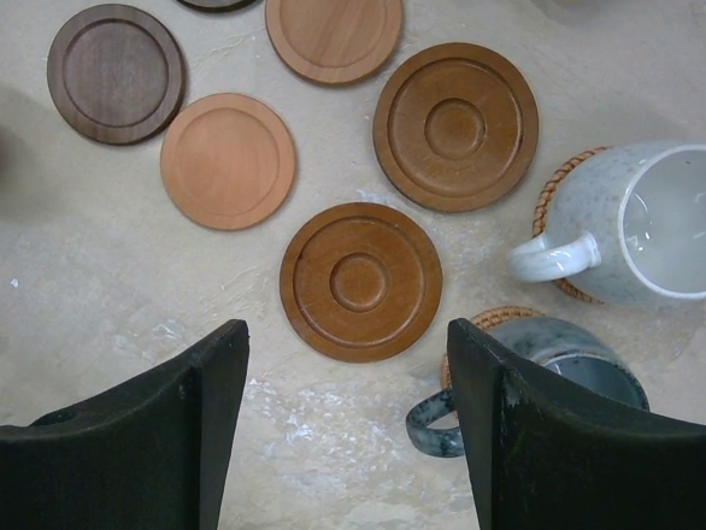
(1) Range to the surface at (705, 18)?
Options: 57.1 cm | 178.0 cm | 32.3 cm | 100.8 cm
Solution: 32.3 cm
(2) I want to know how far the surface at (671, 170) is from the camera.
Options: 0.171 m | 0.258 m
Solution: 0.258 m
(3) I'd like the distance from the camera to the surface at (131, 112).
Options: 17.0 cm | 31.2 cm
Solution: 31.2 cm
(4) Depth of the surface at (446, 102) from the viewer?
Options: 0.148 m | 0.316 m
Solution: 0.316 m
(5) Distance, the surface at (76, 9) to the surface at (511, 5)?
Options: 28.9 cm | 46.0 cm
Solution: 28.9 cm
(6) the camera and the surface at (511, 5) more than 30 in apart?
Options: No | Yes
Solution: No
